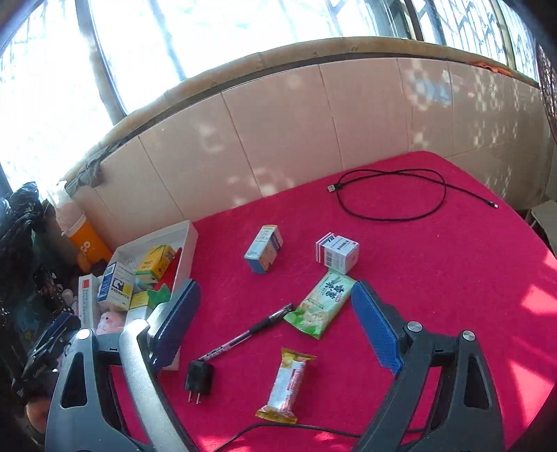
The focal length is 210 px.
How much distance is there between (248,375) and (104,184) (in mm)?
517

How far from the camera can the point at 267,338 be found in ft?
0.78

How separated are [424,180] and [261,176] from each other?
0.34 meters

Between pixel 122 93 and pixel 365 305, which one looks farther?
pixel 122 93

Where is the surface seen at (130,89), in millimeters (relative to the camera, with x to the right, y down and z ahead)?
(-406, -384, 400)

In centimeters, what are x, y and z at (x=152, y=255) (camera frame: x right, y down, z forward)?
(-21.6, 4.9, 33.0)

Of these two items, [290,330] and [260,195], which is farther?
[260,195]

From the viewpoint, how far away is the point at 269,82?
0.34m

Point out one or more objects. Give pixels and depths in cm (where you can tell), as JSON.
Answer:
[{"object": "wafer packet", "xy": [287, 386], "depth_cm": 16.4}, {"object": "black plug", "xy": [198, 377], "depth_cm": 19.4}, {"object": "green snack packet", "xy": [320, 304], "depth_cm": 23.7}, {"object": "pen", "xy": [247, 334], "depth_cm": 24.1}, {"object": "black cable", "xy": [393, 196]}]

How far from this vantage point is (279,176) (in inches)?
18.20

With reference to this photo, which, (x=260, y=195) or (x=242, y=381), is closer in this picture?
(x=242, y=381)

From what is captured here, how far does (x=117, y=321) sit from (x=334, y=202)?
455mm

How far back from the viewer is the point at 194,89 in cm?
35.4

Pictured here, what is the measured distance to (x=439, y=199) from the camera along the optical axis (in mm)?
300

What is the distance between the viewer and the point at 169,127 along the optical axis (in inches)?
14.24

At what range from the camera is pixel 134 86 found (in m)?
0.40

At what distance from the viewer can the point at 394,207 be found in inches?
12.92

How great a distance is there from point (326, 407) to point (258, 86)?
0.49 m
